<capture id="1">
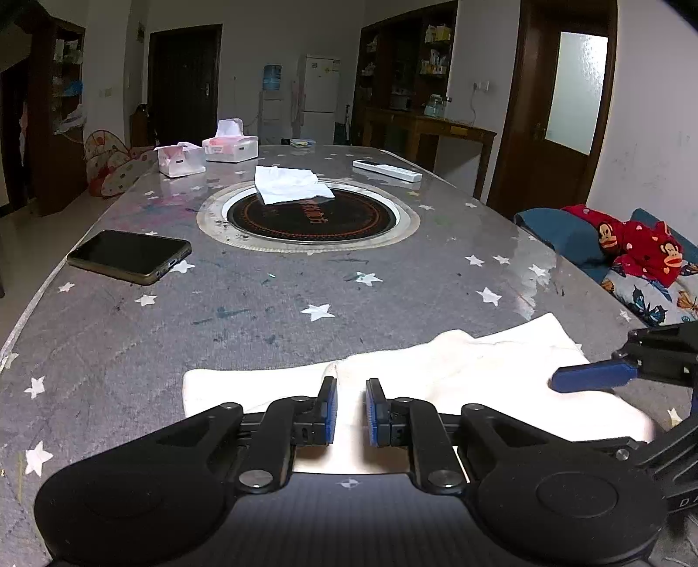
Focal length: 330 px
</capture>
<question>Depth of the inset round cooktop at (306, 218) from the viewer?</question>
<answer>419 mm</answer>
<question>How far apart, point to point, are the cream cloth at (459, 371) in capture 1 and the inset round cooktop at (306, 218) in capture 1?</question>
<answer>307 mm</answer>
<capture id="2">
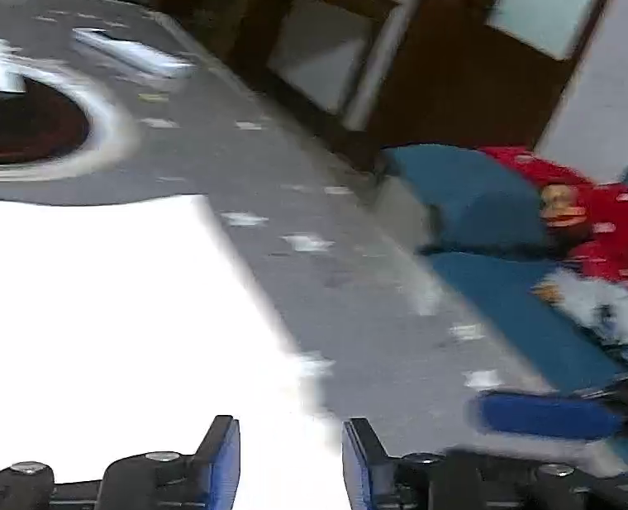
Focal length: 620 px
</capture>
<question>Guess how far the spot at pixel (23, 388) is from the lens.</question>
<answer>238 mm</answer>
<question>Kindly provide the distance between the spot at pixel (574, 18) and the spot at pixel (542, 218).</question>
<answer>1175 mm</answer>
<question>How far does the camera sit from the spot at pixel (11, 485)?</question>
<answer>83 mm</answer>
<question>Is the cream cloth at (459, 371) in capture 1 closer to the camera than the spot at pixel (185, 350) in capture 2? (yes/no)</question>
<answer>Yes</answer>
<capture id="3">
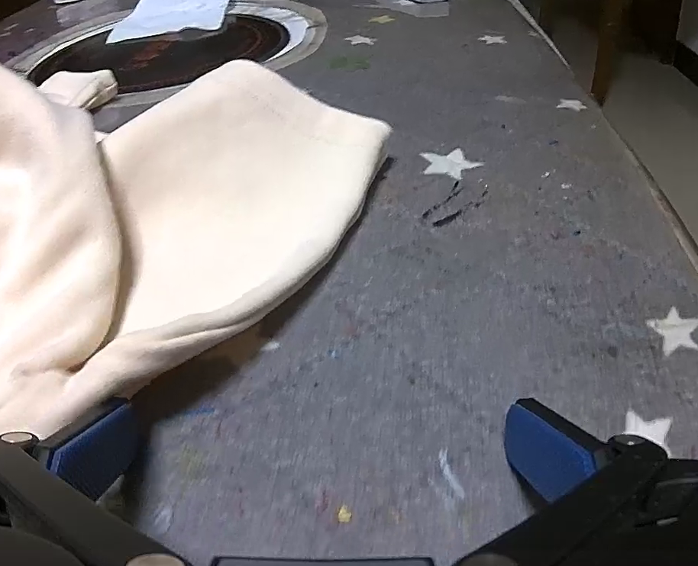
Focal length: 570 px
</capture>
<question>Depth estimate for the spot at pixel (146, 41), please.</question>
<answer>472 mm</answer>
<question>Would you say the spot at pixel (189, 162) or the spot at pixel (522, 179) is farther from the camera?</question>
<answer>The spot at pixel (522, 179)</answer>
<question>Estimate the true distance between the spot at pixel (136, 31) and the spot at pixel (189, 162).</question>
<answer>358 mm</answer>
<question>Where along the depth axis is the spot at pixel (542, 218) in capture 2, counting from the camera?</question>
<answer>1476 mm</answer>
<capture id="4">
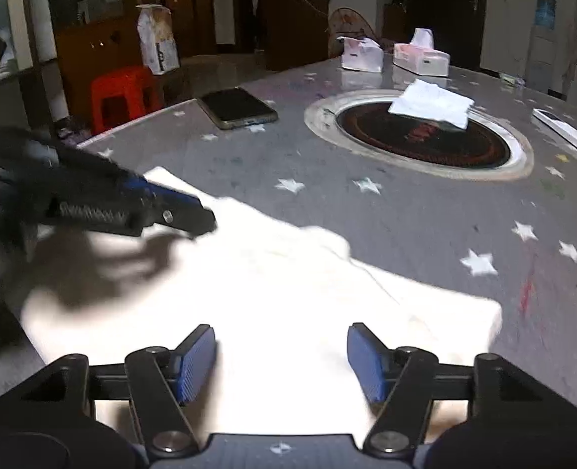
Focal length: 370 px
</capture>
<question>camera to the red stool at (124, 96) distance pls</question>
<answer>1754 mm</answer>
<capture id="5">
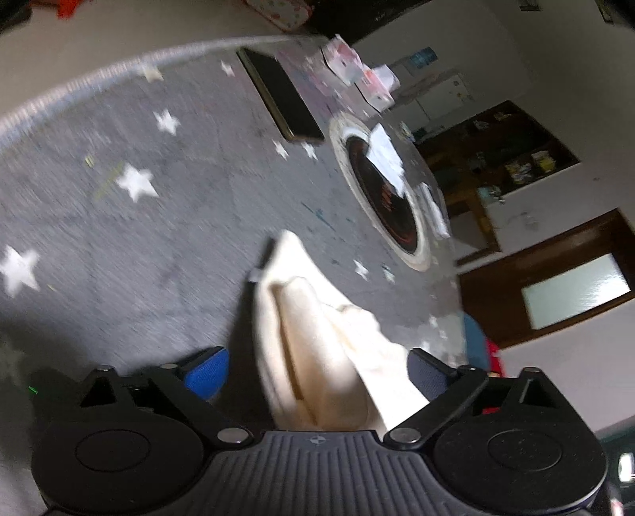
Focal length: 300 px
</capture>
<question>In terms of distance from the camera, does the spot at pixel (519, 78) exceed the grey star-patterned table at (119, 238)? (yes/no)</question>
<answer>Yes</answer>
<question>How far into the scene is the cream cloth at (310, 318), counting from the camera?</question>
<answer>165 mm</answer>
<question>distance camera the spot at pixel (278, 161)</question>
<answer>268 mm</answer>
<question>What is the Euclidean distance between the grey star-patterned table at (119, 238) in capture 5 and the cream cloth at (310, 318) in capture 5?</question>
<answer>116 mm</answer>
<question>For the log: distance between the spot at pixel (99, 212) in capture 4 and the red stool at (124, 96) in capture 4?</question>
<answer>1934 mm</answer>
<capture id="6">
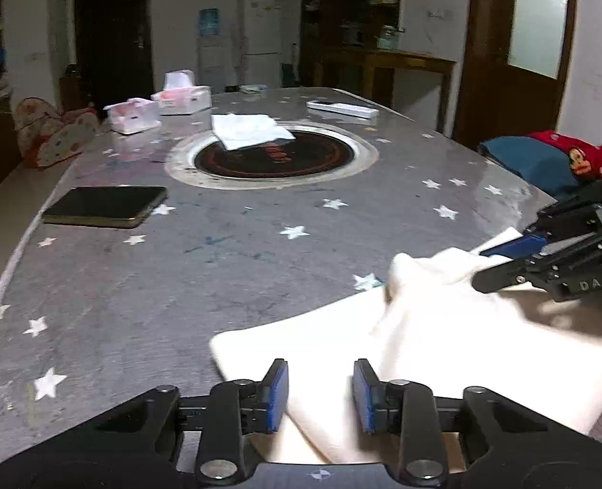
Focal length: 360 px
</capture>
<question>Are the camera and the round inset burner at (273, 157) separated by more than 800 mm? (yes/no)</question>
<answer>No</answer>
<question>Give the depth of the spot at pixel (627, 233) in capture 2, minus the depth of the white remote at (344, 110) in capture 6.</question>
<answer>702 mm</answer>
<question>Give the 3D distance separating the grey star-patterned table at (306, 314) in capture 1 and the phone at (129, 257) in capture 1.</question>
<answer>209 mm</answer>
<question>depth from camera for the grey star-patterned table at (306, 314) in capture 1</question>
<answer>247 mm</answer>
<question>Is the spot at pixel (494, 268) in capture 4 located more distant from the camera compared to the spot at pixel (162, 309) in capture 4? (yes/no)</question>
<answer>Yes</answer>
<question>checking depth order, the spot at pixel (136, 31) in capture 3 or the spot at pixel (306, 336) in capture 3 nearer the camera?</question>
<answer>The spot at pixel (306, 336) in capture 3</answer>
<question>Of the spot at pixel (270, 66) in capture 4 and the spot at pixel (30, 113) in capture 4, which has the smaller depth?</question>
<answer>The spot at pixel (30, 113) in capture 4</answer>
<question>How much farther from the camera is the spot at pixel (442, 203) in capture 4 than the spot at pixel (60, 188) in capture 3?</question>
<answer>122 mm</answer>
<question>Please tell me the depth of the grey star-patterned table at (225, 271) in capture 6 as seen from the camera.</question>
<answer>268 mm</answer>
